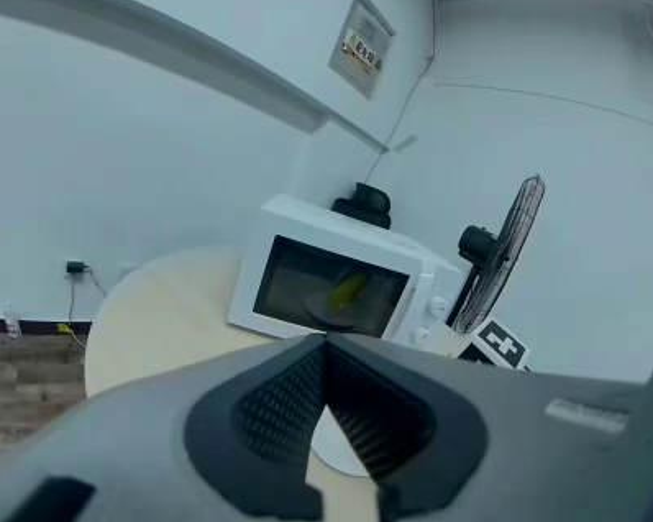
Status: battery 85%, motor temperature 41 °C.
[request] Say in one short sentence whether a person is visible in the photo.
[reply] No, there is no person visible.
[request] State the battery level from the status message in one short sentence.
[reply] The battery level is 85%.
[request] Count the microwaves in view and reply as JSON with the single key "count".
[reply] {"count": 1}
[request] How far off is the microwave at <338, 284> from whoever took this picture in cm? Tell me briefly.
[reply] The depth is 47.0 cm.
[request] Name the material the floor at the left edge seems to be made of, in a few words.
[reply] Wood or wood-look planks
